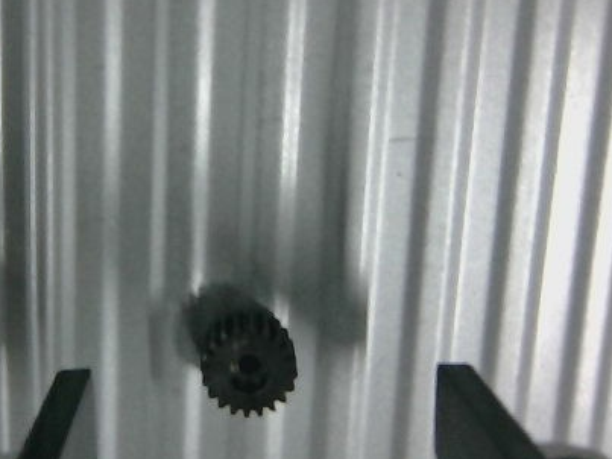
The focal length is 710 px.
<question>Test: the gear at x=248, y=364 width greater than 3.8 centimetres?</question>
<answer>no</answer>
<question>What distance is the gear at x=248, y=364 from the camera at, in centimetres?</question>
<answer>around 16.1 centimetres</answer>
